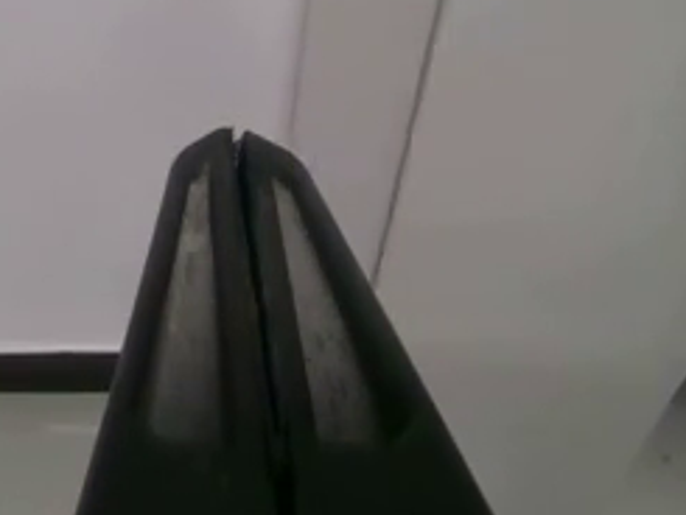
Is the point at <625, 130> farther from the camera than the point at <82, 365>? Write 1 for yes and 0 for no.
0
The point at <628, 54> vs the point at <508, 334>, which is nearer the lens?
the point at <628, 54>
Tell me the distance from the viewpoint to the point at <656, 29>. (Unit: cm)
around 48.9 cm
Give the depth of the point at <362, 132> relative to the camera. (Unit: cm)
around 58.7 cm
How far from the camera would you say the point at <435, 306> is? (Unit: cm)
around 61.9 cm
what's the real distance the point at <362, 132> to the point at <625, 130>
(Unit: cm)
around 14.9 cm
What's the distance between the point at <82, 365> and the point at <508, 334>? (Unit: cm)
around 56.7 cm
